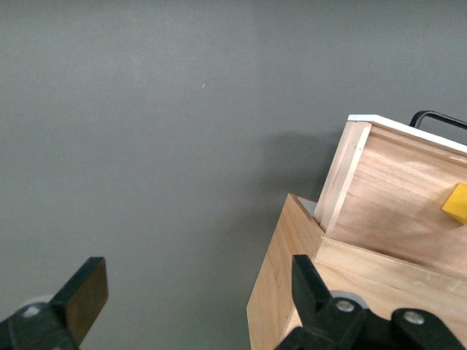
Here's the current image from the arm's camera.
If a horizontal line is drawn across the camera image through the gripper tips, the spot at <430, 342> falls below it.
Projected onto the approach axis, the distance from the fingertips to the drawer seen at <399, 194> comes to 312 mm.
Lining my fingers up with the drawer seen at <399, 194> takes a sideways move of 279 mm right.
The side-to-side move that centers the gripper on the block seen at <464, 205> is 352 mm right.
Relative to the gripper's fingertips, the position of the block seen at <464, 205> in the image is higher.
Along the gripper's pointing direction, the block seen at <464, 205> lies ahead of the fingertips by 276 mm.
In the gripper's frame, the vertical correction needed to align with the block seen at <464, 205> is 30 mm down.
